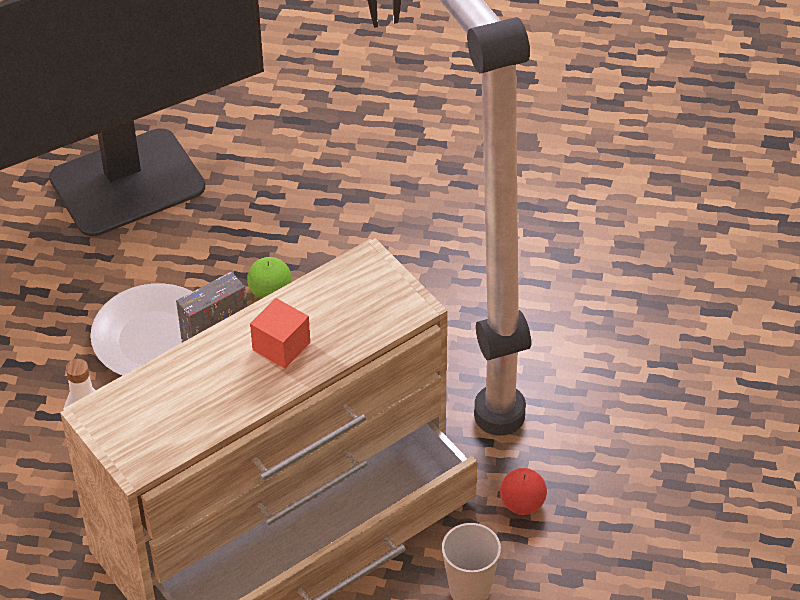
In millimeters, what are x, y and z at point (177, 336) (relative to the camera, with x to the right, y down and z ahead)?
(-340, 56, 3216)

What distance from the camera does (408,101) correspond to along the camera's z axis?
3551mm

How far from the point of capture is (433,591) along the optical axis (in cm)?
292.0

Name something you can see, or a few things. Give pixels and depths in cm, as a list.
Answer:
- cup (470,560): 291.5 cm
- monitor (112,85): 325.9 cm

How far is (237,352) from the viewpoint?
278.6 cm

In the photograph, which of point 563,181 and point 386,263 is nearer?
point 386,263

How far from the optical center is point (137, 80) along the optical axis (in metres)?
3.278

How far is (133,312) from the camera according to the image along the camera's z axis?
324.4 cm

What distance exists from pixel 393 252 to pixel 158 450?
760mm

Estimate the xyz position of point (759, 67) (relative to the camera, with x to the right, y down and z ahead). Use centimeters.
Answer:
(61.4, -39.7, 359.8)

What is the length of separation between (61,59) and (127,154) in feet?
0.878

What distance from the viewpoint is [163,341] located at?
10.531 feet

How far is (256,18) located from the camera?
3.314m

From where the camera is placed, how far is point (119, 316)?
323.5 centimetres

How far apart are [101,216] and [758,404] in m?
1.078

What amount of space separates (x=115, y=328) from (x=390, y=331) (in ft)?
1.943

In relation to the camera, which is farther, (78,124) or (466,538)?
(78,124)

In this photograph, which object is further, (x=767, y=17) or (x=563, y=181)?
(x=767, y=17)
